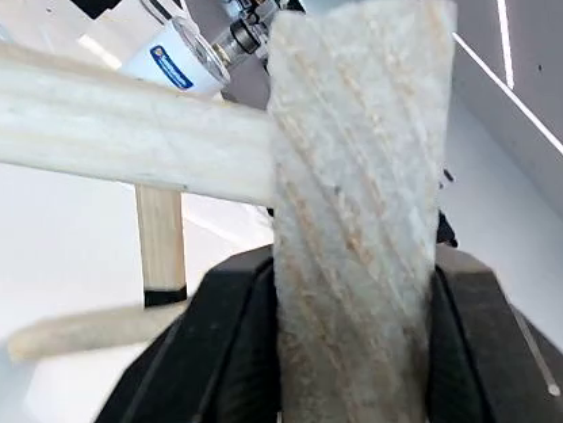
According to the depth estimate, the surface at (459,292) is 64 millimetres from the camera.
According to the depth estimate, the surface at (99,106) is 86 millimetres from the camera.
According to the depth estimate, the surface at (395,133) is 69 millimetres from the camera.
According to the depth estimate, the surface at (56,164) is 88 millimetres from the camera.
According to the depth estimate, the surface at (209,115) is 82 millimetres from the camera.
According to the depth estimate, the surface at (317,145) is 72 millimetres from the camera.
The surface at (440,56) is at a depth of 69 millimetres.
